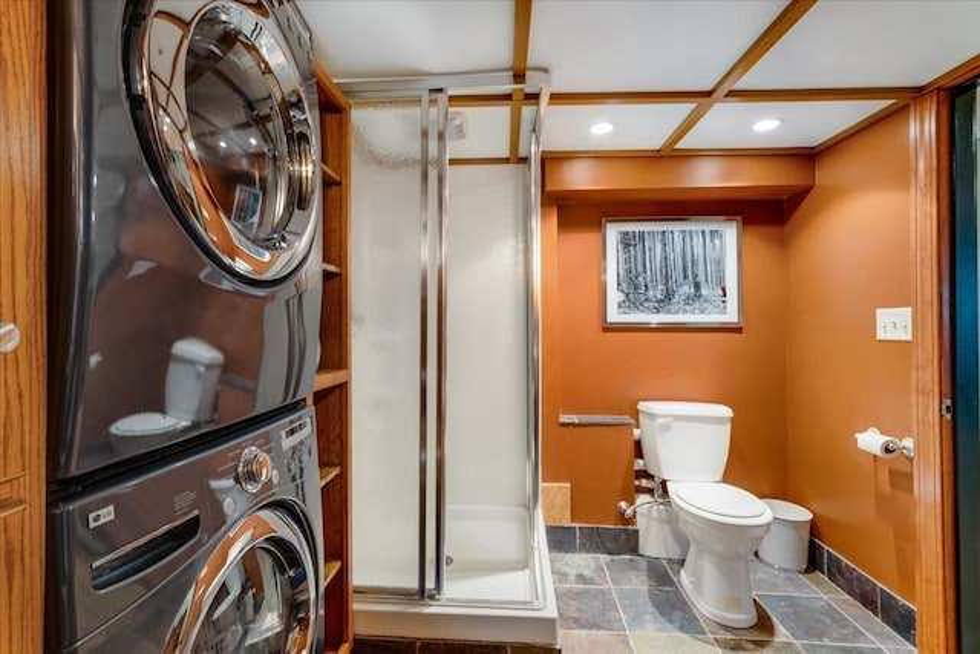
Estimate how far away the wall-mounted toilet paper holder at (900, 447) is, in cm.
172.9
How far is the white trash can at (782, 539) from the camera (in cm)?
222.9
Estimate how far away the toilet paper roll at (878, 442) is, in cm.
179.9
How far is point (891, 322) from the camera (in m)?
1.806
